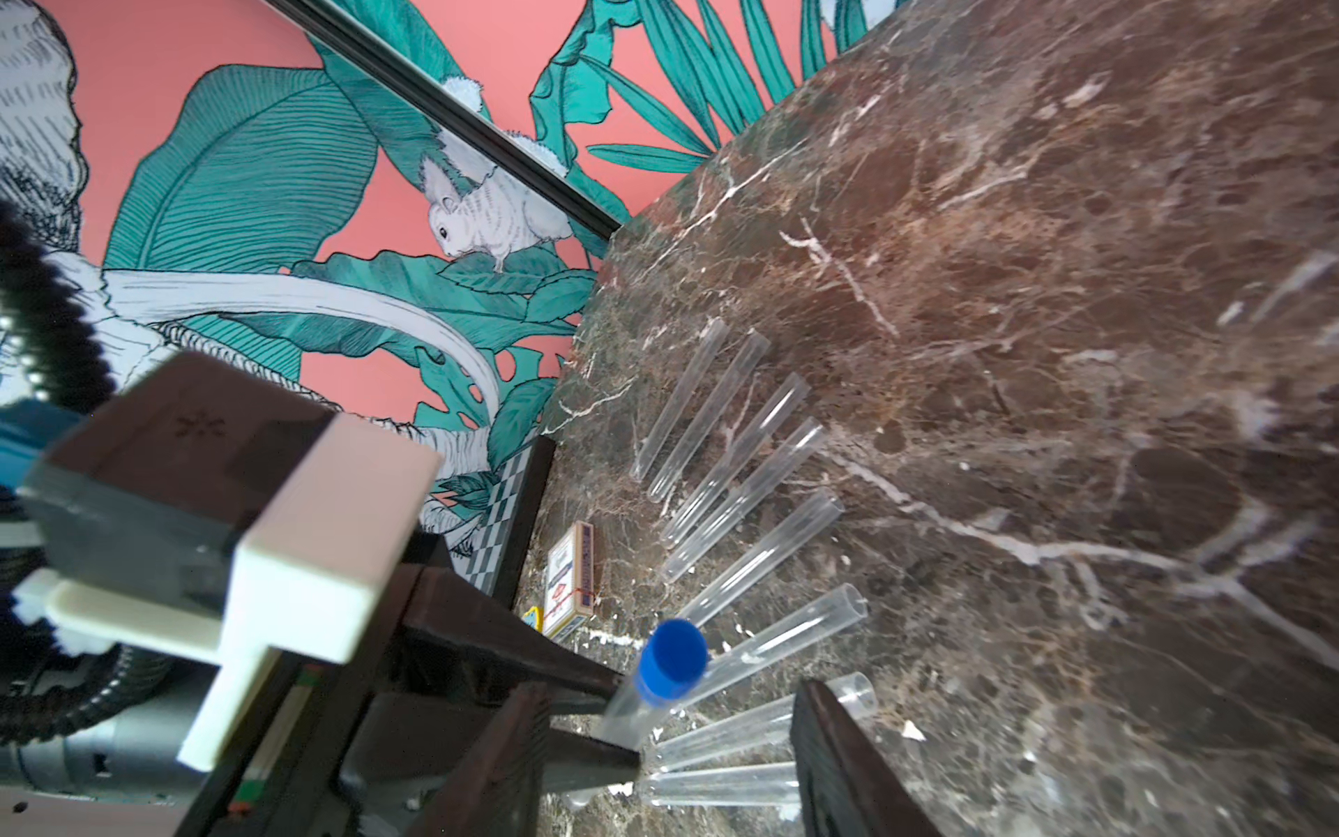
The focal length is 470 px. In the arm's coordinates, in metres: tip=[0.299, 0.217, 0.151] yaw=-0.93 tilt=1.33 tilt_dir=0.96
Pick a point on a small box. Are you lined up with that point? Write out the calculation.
Small box: at (569, 600)
Going straight down, the gripper lands at: (665, 697)
Offset right in the image ~ -0.279 m
Offset up in the image ~ 0.134 m
Image right, in the arm's axes = (cos(yaw), sin(yaw)) = (cos(-0.93), sin(-0.93)) = (0.598, -0.802)
Image up, in the arm's axes = (-sin(yaw), cos(yaw)) = (0.802, 0.598)
Move = offset right * image right + offset up * image up = -0.279 * (0.598, -0.802) + 0.134 * (0.802, 0.598) = (-0.059, 0.304) m
Target = tip + move = (0.299, 0.217) + (-0.059, 0.304) = (0.240, 0.521) m
Length of the move = sqrt((-0.059)**2 + 0.304**2) = 0.310 m
Lined up (within 0.02 m)? 0.310 >= 0.02, so no
